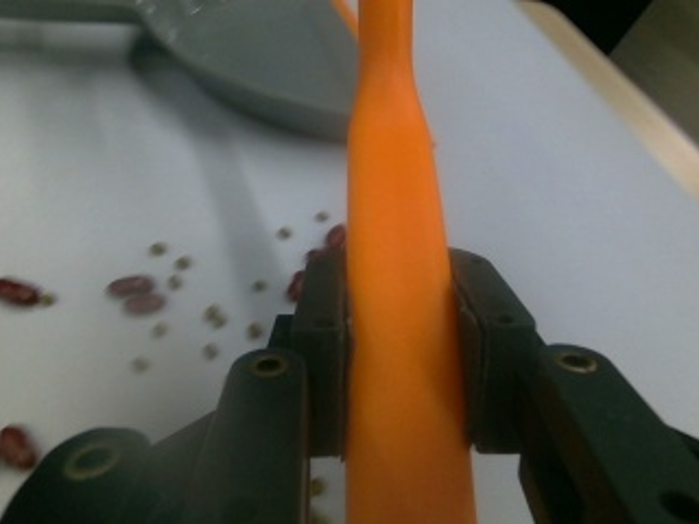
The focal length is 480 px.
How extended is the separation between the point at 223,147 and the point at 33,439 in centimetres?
14.8

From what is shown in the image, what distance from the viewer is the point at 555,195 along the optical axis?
274 millimetres

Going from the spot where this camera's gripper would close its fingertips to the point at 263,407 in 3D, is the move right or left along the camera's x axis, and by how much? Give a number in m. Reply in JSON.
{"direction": "left", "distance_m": 0.021}

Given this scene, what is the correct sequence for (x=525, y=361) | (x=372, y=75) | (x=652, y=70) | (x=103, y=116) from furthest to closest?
(x=652, y=70) > (x=103, y=116) > (x=372, y=75) > (x=525, y=361)

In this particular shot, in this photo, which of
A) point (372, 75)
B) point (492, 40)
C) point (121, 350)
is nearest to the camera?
point (372, 75)

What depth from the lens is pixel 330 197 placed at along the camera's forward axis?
232 mm

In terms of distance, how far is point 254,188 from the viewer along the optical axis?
224 mm

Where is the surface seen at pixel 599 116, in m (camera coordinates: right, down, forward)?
(0.183, -0.106, 0.343)

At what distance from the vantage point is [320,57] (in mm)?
297

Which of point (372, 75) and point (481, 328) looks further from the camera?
point (372, 75)

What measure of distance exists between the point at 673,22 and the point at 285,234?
4.739 ft

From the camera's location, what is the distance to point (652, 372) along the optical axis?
21.2 cm

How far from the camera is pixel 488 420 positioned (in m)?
0.08

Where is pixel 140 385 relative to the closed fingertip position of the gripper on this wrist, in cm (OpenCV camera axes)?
(-7.9, 3.5, 4.6)

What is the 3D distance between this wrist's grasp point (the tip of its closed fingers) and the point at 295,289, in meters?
0.09

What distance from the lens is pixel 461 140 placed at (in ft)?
0.94

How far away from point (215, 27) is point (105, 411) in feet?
0.78

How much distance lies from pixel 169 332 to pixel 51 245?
60 millimetres

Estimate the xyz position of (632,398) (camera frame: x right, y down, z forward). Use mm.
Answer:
(36, 18, 60)

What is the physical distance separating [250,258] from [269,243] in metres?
0.01

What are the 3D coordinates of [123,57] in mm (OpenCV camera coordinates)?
(-124, -112, 260)

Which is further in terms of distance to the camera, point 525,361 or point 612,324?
point 612,324

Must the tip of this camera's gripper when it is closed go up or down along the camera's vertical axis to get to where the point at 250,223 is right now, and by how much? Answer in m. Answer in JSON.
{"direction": "up", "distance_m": 0.023}

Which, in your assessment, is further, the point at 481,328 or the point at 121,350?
the point at 121,350

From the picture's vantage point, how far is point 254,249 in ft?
0.66

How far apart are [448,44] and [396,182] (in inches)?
12.09

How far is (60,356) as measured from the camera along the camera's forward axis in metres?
0.16
